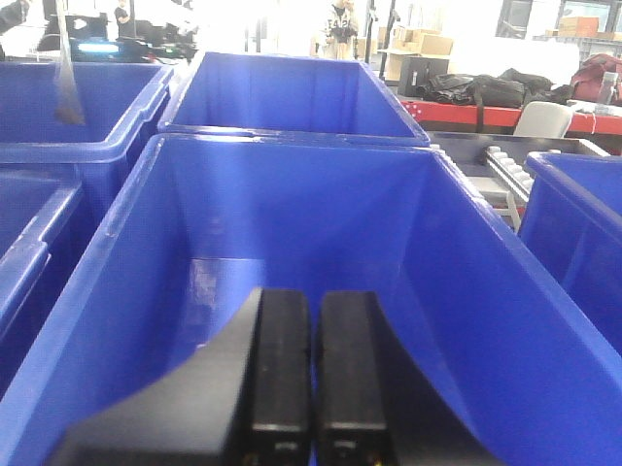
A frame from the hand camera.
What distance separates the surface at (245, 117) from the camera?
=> The camera is separated from the surface at (245, 117) by 101.6 cm.
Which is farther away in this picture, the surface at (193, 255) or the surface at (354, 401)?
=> As for the surface at (193, 255) and the surface at (354, 401), the farther away is the surface at (193, 255).
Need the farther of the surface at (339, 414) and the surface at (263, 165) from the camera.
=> Comparing the surface at (263, 165) and the surface at (339, 414), the more distant object is the surface at (263, 165).
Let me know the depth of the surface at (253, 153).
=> The picture puts the surface at (253, 153) at a depth of 56.9 cm.
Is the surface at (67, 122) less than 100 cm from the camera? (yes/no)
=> Yes
